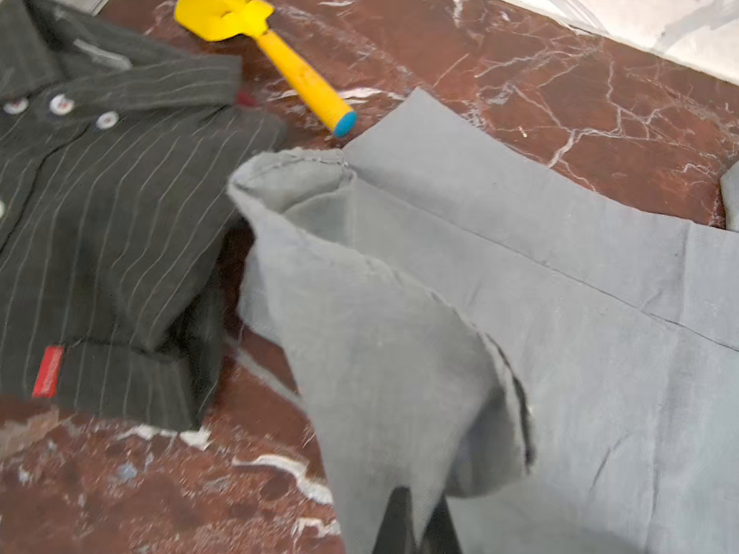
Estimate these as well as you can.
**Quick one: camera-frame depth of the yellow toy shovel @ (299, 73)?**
The yellow toy shovel @ (299, 73) sits about 13.8 in away.

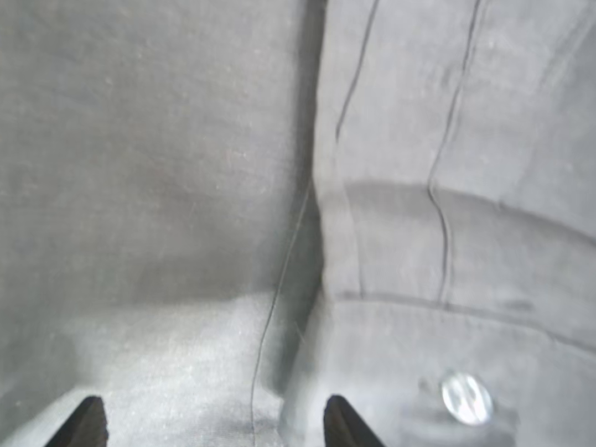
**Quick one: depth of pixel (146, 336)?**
Pixel (146, 336) sits about 4.0 in away.

